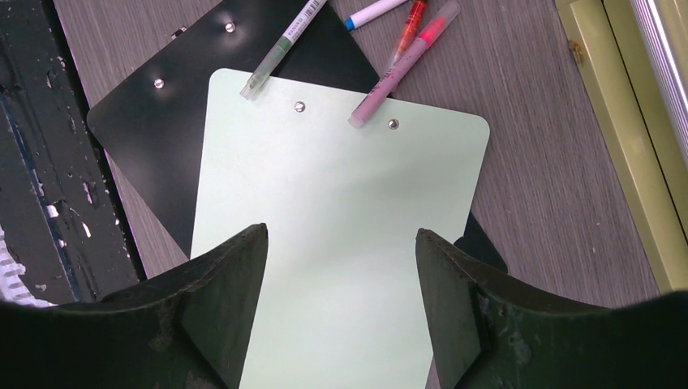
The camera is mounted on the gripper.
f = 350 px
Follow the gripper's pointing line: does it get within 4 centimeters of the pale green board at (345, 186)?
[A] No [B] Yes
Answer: [A]
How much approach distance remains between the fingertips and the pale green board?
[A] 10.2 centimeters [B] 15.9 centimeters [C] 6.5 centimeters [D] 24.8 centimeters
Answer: [A]
